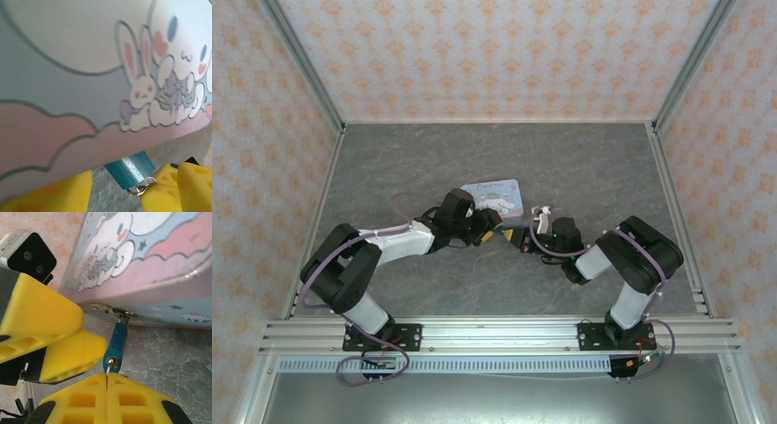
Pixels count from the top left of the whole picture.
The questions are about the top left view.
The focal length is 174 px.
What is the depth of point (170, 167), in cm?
14.5
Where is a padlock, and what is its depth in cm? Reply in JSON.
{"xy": [129, 168], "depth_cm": 9.7}
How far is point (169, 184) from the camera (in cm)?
12.4
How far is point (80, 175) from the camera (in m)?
0.08
